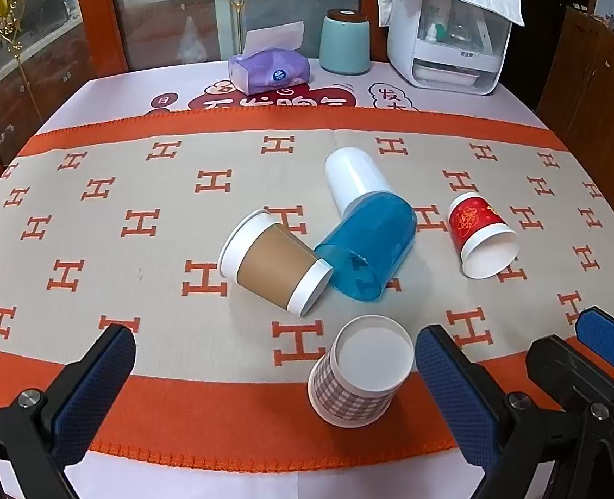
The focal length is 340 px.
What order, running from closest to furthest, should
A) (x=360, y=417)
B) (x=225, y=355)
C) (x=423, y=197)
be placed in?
(x=360, y=417) → (x=225, y=355) → (x=423, y=197)

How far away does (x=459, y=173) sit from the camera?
18.11 inches

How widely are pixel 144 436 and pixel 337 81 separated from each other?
0.68 meters

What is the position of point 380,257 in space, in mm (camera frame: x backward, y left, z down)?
(-292, -65, 7)

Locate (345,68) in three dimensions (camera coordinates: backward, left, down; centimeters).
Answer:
(-64.5, -9.1, -38.8)

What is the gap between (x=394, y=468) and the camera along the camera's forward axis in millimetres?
225

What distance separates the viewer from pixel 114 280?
0.32m

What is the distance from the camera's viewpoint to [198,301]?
311 mm

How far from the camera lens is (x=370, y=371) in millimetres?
196

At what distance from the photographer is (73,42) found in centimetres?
130.2

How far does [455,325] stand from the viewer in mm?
309

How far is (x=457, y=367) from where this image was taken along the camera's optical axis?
0.09m

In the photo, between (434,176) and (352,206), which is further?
(434,176)

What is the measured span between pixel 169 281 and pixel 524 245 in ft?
1.43

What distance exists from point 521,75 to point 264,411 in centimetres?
291.4

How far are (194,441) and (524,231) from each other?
460 millimetres

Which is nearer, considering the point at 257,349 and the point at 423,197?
the point at 257,349
